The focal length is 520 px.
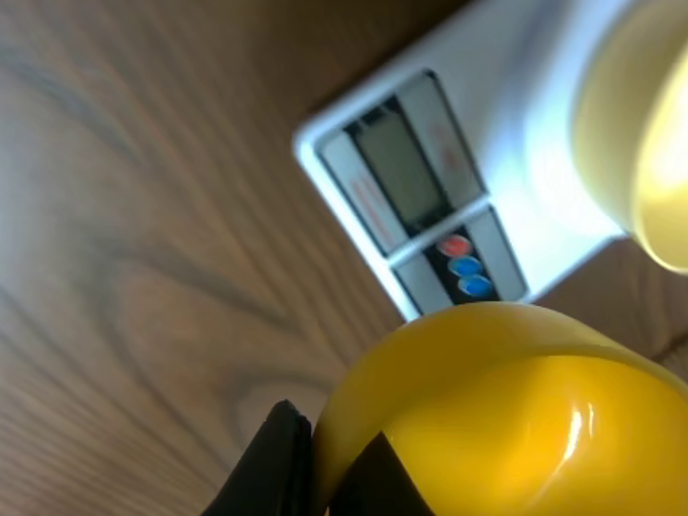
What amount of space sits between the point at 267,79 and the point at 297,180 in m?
0.044

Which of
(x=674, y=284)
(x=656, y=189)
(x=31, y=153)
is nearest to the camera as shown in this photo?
(x=31, y=153)

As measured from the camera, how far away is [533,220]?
256mm

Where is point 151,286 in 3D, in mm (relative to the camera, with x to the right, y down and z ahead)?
(-82, 12, 217)

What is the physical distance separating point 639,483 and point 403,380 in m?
0.061

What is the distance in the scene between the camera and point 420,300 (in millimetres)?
261

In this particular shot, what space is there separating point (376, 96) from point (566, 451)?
141mm

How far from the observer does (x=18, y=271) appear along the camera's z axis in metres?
0.193

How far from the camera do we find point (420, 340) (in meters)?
0.085

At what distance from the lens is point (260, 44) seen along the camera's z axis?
0.627 ft

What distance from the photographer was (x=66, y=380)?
221 millimetres

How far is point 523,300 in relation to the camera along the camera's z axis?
283 millimetres

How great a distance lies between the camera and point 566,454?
4.22 inches

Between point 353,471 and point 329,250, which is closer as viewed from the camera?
point 353,471

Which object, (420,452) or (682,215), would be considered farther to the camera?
(682,215)

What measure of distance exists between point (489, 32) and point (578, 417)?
154 mm

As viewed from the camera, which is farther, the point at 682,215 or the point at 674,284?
the point at 674,284

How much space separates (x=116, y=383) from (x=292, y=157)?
129 millimetres

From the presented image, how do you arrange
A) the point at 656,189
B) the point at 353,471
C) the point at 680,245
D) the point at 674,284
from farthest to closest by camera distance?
the point at 674,284 > the point at 656,189 > the point at 680,245 > the point at 353,471

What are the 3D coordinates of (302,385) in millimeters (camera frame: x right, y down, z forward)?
(-22, 67, 277)

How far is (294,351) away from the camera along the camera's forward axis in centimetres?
26.5

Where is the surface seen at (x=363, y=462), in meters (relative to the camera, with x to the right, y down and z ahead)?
(0.003, 0.028, 0.071)
